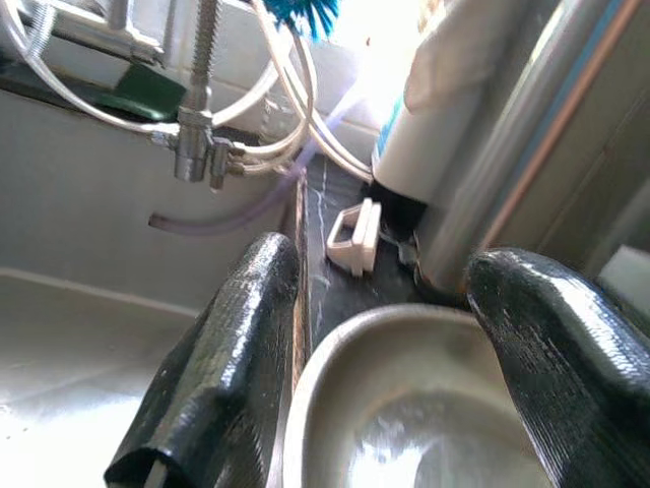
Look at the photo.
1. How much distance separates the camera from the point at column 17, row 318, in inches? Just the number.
17.2
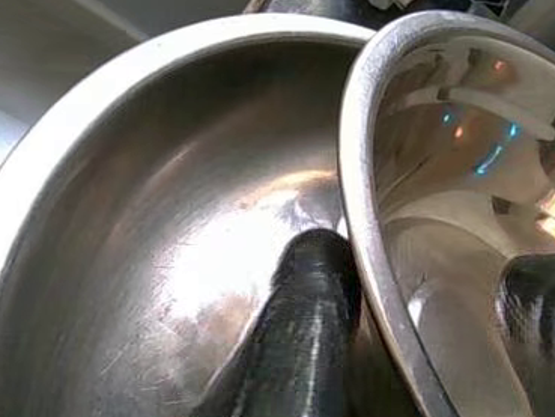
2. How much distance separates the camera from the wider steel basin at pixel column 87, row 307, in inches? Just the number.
4.0
